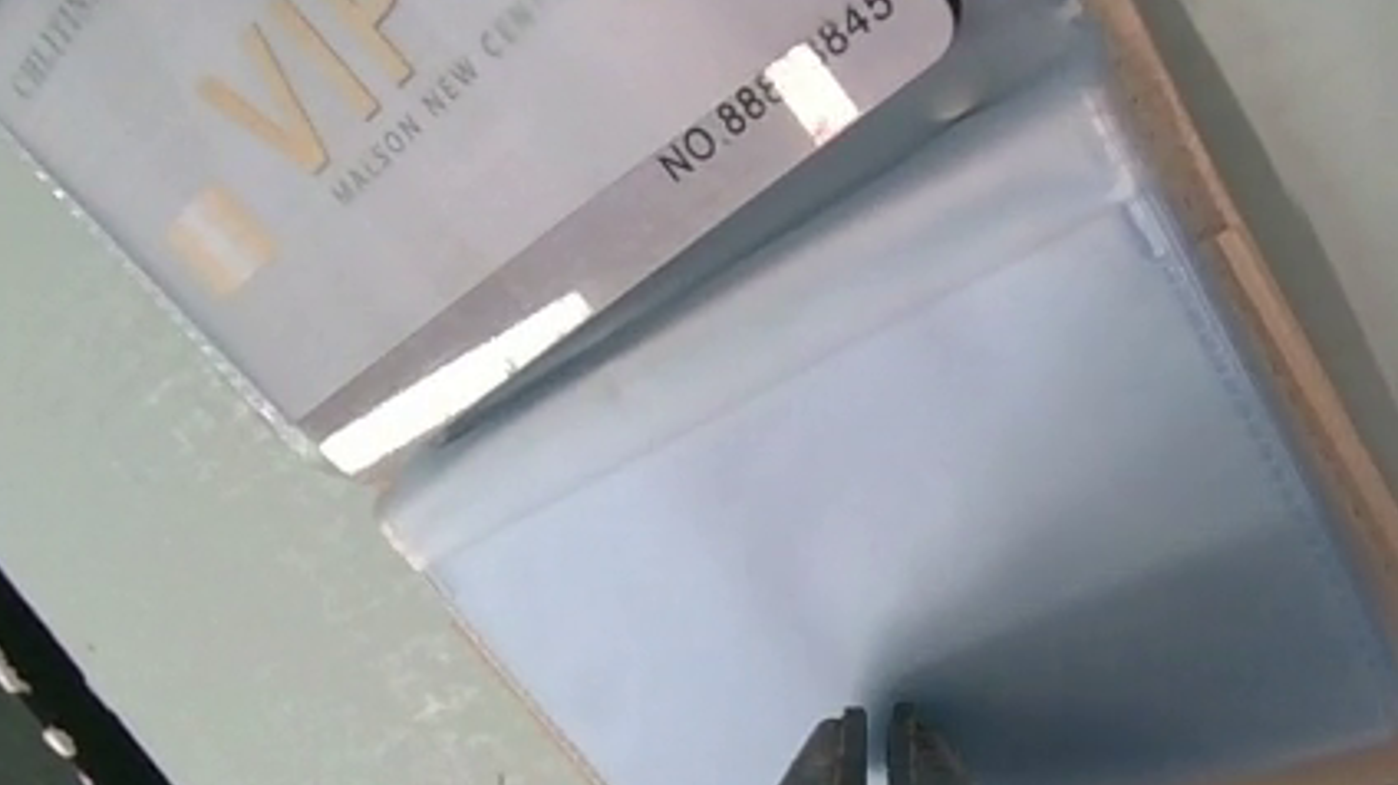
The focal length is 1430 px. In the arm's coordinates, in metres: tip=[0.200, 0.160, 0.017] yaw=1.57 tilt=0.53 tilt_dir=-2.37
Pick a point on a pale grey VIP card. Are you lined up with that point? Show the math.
Pale grey VIP card: at (407, 41)
Where the gripper would land: (901, 705)
Error right in the picture ≈ -0.036 m
Error up in the picture ≈ 0.069 m
Picture right, in the arm's axes = (cos(yaw), sin(yaw)) = (cos(1.57), sin(1.57)) = (0.001, 1.000)
Picture up, in the arm's axes = (-sin(yaw), cos(yaw)) = (-1.000, 0.001)
Move = error right × picture right + error up × picture up = -0.036 × (0.001, 1.000) + 0.069 × (-1.000, 0.001) = (-0.069, -0.036) m
New position = tip + move = (0.200, 0.160) + (-0.069, -0.036) = (0.131, 0.124) m
Length of the move = √((-0.069)² + (-0.036)²) = 0.078 m
Lined up (within 0.02 m)? 0.078 ≥ 0.02, so no
